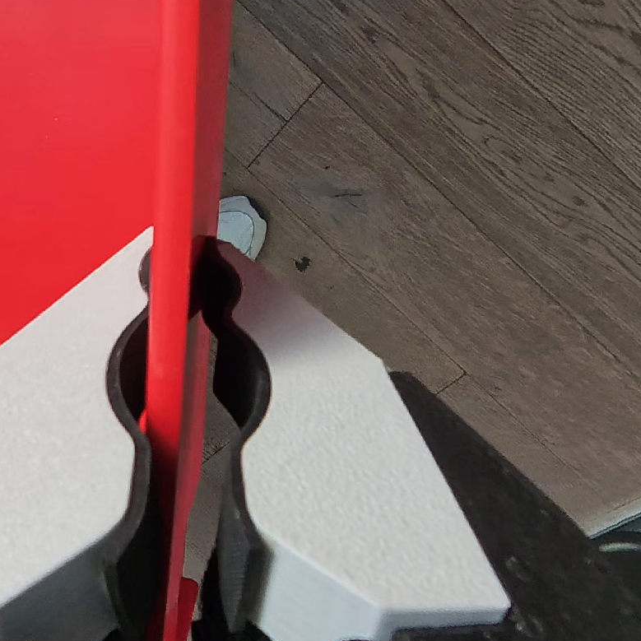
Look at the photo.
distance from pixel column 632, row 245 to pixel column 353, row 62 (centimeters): 43.1
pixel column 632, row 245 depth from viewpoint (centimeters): 94.5
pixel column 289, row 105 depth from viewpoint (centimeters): 92.3
